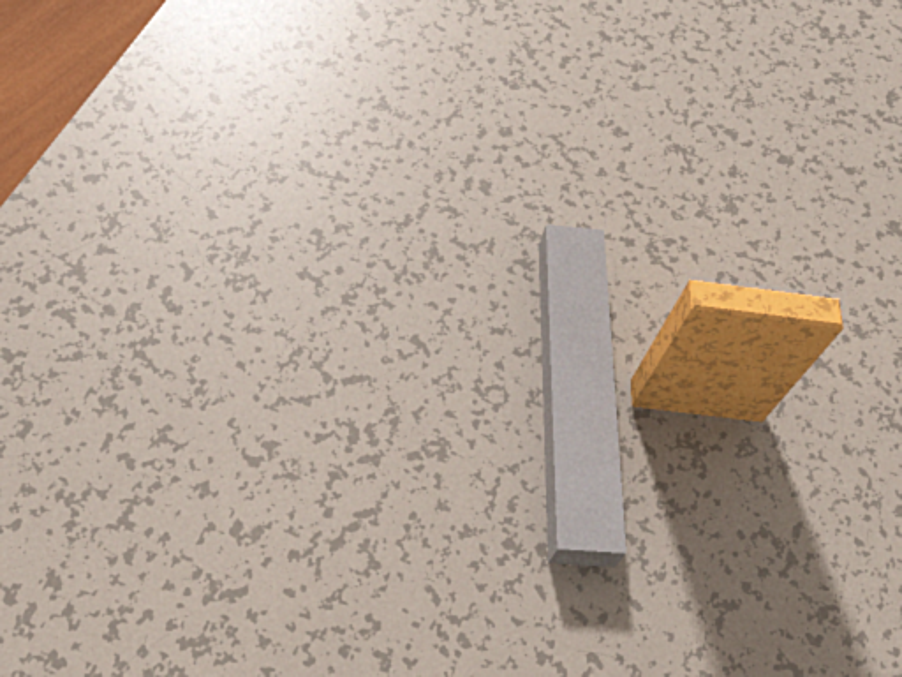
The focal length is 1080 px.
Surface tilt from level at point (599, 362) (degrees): 0 deg
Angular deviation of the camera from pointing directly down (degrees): 32 deg
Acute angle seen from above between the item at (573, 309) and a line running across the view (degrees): 89 deg
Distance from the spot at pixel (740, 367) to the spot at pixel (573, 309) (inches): 2 in
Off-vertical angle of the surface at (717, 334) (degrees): 0 deg
